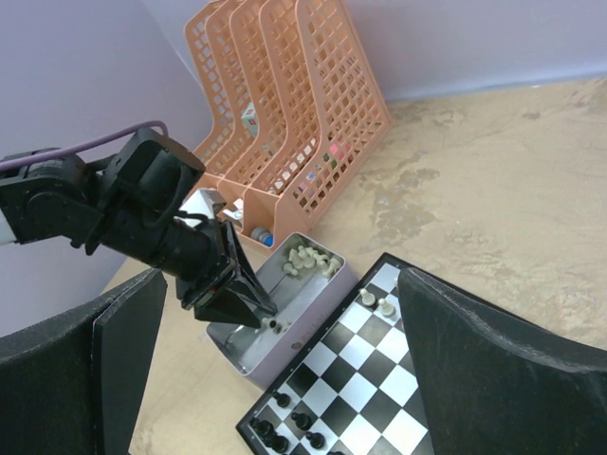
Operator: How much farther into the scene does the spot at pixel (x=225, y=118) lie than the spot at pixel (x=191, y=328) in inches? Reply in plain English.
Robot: Taking the spot at pixel (x=191, y=328) as the reference, the spot at pixel (x=225, y=118) is farther away by 8.1 in.
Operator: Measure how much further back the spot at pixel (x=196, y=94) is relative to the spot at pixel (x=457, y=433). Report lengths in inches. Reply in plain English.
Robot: The spot at pixel (x=196, y=94) sits deeper in the scene than the spot at pixel (x=457, y=433), by 36.2 in.
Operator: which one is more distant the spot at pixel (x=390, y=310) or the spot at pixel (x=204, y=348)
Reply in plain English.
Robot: Seen from the camera, of the spot at pixel (x=390, y=310) and the spot at pixel (x=204, y=348) the further one is the spot at pixel (x=204, y=348).
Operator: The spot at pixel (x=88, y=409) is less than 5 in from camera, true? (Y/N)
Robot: Y
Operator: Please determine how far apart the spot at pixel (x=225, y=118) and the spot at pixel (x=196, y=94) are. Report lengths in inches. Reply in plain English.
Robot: A string stretched from the spot at pixel (x=225, y=118) to the spot at pixel (x=196, y=94) would measure 9.2 in.
